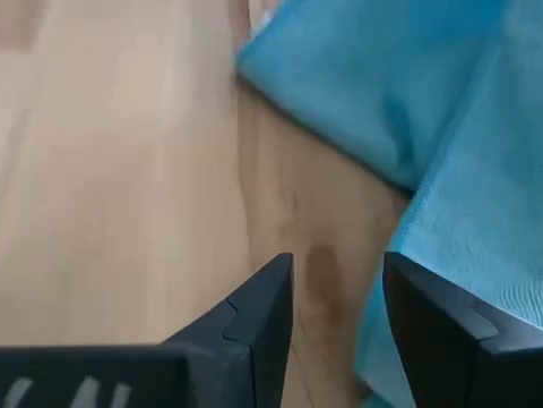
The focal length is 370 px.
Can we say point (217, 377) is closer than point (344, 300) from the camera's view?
Yes

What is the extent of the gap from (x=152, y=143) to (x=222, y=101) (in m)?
0.04

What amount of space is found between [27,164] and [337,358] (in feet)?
0.41

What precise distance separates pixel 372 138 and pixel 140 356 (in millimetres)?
168

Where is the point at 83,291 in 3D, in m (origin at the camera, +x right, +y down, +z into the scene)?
(-0.056, 0.026, 0.115)

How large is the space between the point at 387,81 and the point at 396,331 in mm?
136

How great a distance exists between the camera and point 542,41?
0.489 ft

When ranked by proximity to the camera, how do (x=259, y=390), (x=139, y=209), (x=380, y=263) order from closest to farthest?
(x=259, y=390), (x=139, y=209), (x=380, y=263)

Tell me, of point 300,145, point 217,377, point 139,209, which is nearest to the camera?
point 217,377

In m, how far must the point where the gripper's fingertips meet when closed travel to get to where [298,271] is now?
0.04

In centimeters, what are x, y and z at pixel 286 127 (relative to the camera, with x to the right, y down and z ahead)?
(0.8, -3.8, 18.3)

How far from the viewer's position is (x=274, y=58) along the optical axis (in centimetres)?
17.9

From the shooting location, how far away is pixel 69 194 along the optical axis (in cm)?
12.9

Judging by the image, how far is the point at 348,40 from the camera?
18.1cm

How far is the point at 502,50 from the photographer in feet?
0.51

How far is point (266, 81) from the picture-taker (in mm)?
180

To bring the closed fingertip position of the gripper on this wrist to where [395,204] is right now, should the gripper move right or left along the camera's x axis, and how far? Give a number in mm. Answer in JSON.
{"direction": "right", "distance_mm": 42}

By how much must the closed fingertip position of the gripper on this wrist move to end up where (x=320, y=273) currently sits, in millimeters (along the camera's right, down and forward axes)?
(-1, 9, 39)

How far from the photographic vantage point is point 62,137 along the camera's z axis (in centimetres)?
13.8

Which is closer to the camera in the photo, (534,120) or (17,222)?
(17,222)

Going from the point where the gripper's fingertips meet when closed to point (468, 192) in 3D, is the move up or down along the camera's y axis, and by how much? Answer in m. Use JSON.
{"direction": "up", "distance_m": 0.024}

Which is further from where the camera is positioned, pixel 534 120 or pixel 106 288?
pixel 534 120

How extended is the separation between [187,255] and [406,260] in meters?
0.07

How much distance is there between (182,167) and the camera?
0.491 feet

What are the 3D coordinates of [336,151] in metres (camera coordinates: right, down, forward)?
(0.034, -0.027, 0.187)

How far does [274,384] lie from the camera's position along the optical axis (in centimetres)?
7.6

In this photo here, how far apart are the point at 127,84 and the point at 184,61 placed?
0.106 feet
